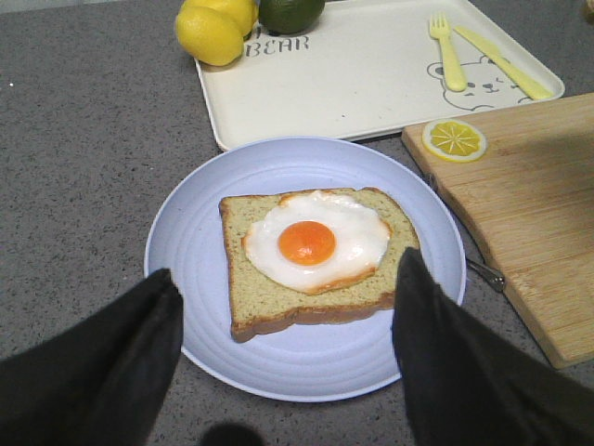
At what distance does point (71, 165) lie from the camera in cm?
41.7

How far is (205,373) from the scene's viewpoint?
0.292 metres

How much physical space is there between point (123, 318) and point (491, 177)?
0.367 m

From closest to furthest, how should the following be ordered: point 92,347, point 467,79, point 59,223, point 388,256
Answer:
point 92,347
point 388,256
point 59,223
point 467,79

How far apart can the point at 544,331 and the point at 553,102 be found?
264 millimetres

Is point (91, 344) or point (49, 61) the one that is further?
point (49, 61)

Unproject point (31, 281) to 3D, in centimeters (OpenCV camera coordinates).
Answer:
(-19.5, 5.7, 33.5)

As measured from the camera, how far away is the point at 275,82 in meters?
0.506

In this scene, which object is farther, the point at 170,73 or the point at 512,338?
the point at 170,73

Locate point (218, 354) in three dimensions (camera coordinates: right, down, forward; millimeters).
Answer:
(-50, 96, 288)

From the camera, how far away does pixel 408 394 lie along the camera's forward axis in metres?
0.103

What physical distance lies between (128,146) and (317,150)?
182 millimetres

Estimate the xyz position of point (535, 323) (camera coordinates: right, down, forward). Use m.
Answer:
(0.157, 0.080, 0.304)

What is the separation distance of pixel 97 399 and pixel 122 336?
1.1cm

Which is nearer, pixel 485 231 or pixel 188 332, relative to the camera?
pixel 188 332

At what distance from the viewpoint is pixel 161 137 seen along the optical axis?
17.51 inches

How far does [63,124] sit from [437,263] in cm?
37.7

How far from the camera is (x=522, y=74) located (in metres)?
0.512

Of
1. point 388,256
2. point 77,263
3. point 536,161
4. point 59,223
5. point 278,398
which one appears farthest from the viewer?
point 536,161

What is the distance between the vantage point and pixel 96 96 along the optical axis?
488 millimetres

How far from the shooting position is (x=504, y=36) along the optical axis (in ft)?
1.837

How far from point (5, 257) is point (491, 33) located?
0.576 m

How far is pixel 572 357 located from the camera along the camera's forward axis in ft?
0.938
